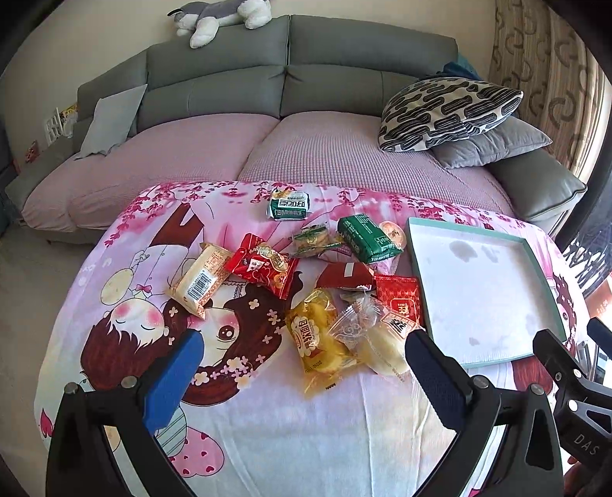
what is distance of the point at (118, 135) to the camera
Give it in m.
approximately 0.801 meters
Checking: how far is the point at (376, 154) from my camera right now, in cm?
approximately 53.2 centimeters
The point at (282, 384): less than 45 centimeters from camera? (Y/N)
Y
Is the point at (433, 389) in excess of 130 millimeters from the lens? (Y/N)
N
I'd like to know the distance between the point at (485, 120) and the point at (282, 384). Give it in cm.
approximately 65.6 centimeters
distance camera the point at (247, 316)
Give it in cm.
approximately 26.9 centimeters
